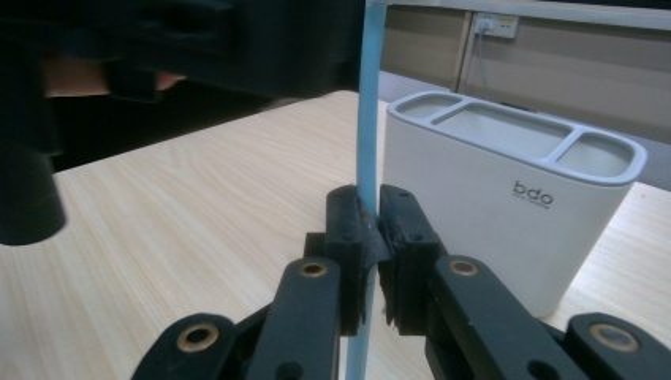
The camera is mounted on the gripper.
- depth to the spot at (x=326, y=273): 0.068 m
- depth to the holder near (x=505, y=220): 0.204 m
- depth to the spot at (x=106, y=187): 0.358 m
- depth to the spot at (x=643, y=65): 1.102 m
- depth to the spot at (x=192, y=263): 0.271 m
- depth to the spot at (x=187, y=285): 0.252 m
